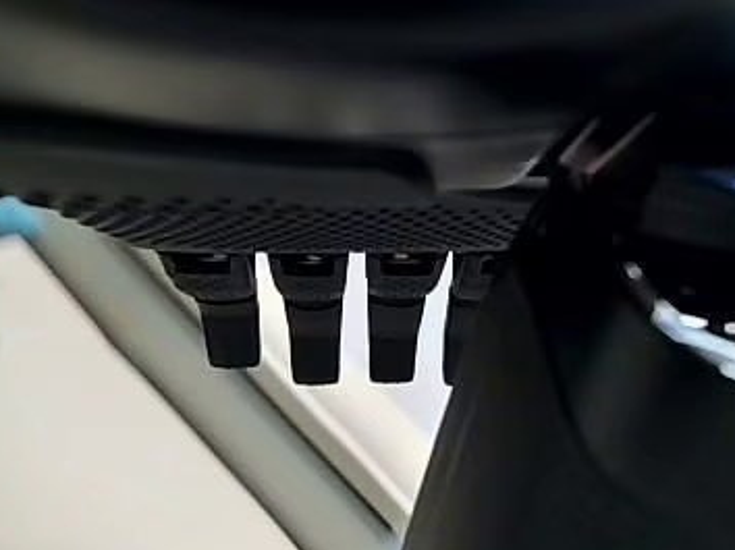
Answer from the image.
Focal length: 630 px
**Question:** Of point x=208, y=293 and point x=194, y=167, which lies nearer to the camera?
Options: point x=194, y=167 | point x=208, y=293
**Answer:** point x=194, y=167

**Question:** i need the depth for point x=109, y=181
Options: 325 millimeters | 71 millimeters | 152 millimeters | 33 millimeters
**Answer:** 71 millimeters

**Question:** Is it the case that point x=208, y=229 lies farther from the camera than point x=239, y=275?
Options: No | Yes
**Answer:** No

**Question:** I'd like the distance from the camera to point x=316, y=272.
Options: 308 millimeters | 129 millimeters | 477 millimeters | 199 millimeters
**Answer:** 129 millimeters

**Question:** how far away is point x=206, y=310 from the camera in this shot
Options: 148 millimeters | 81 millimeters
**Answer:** 148 millimeters

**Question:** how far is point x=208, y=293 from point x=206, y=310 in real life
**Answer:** 10 millimeters

